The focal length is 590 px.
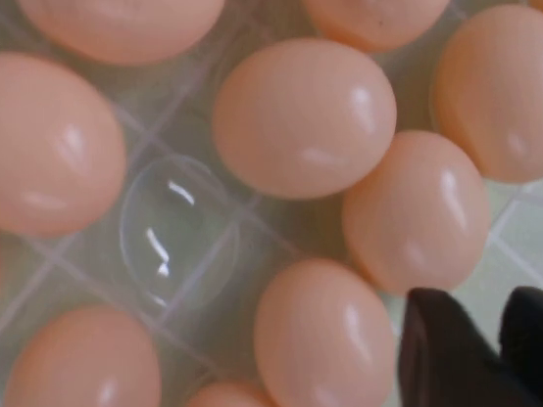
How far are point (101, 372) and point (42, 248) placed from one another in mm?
48

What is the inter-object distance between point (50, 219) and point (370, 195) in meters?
0.09

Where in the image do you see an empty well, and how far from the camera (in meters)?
(176, 232), 0.198 meters

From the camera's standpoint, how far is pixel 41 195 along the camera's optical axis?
0.15m

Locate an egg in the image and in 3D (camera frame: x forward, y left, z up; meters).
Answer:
[324,343], at (0.171, -0.015, -0.040)

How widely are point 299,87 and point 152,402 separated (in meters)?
0.10

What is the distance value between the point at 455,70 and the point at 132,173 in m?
0.11

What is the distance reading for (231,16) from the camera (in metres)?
0.19

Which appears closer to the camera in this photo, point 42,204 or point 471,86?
point 42,204

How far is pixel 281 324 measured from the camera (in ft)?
0.58

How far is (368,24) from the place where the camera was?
173 mm

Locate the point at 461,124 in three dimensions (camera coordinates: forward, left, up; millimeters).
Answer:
(190, -60, 25)

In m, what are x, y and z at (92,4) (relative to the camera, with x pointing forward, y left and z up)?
(0.151, 0.045, 0.050)

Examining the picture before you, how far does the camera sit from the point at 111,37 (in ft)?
0.51

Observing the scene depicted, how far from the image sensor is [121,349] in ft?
0.56

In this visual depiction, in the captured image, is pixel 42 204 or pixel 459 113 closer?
pixel 42 204

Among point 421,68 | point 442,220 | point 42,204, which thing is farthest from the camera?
point 421,68

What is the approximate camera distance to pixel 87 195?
15.4 centimetres

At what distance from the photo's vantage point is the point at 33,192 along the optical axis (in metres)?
0.15
